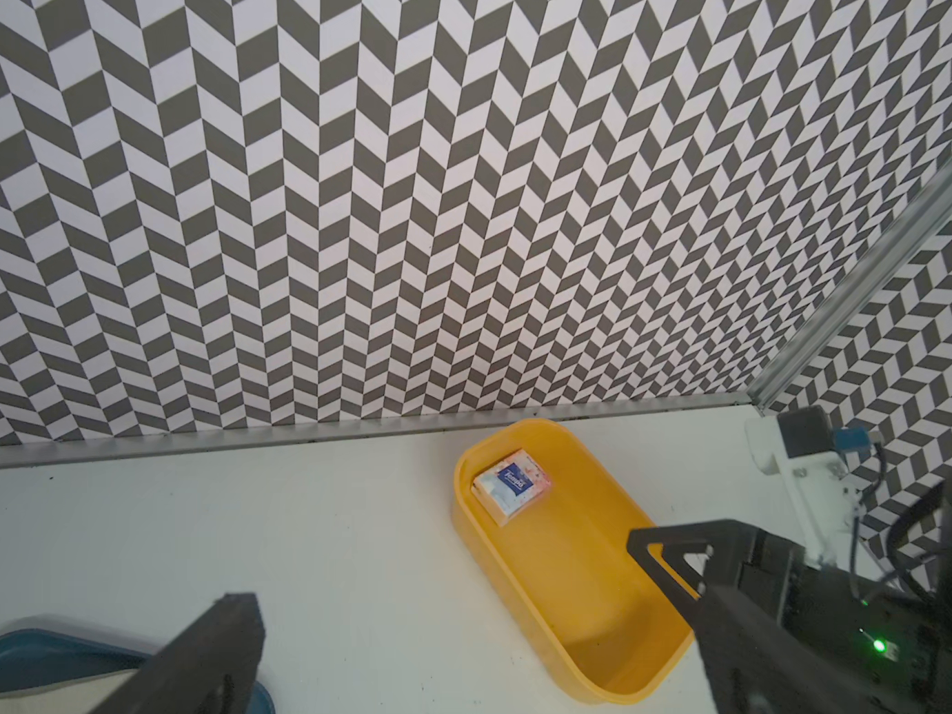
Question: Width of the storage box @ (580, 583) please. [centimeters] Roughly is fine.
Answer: 17 cm

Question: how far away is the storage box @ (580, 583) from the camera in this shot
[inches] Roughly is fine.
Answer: 18 in

